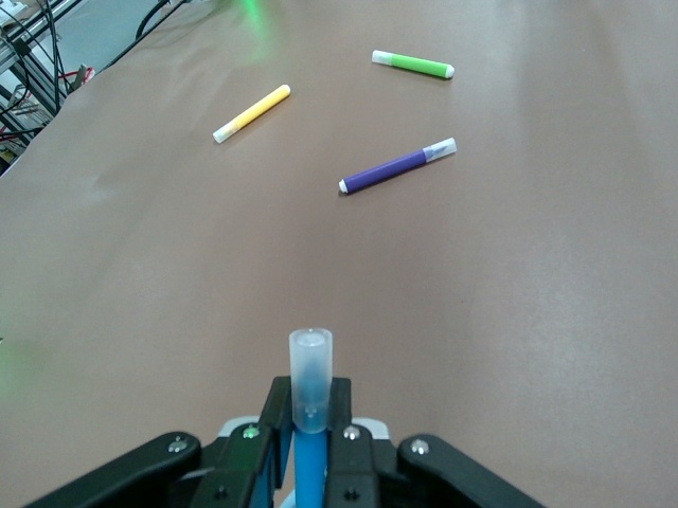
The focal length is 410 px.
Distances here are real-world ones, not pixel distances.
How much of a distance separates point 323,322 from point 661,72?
1.479 feet

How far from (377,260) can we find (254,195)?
0.606 ft

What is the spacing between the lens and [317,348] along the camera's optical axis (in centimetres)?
13.6

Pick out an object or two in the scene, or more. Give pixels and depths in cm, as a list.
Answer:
- blue marker (310, 370): 13.8 cm

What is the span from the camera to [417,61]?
549 mm

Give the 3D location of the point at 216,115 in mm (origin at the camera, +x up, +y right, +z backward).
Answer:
(210, -187, -613)

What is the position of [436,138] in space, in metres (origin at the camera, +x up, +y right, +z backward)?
(0.133, 0.108, -0.464)

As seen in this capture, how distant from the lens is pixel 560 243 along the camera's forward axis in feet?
1.137

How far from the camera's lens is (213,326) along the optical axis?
384 millimetres

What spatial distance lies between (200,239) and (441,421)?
31.5cm

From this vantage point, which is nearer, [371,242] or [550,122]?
[371,242]

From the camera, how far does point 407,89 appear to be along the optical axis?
1.752 ft

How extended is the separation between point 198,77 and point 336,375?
23.73 inches

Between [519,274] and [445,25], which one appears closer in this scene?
[519,274]

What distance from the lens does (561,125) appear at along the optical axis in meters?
0.429

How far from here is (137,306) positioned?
1.386ft

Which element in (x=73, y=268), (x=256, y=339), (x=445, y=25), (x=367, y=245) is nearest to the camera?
(x=256, y=339)

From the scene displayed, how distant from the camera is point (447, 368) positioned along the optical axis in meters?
0.308
